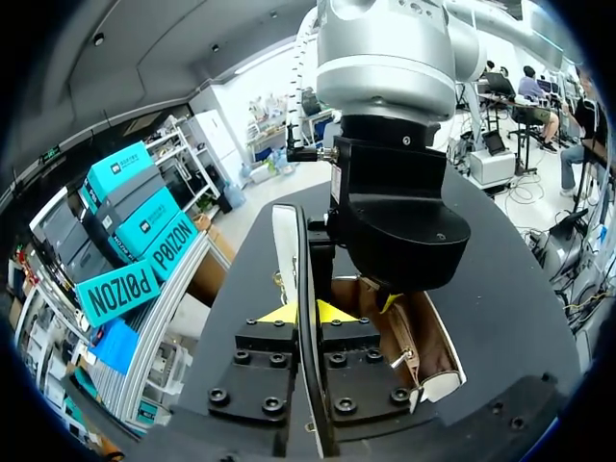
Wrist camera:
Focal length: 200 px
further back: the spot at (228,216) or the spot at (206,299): The spot at (228,216)
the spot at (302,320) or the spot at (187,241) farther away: The spot at (187,241)
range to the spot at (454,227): 96 mm
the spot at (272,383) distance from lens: 54 mm
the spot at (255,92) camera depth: 4567 mm
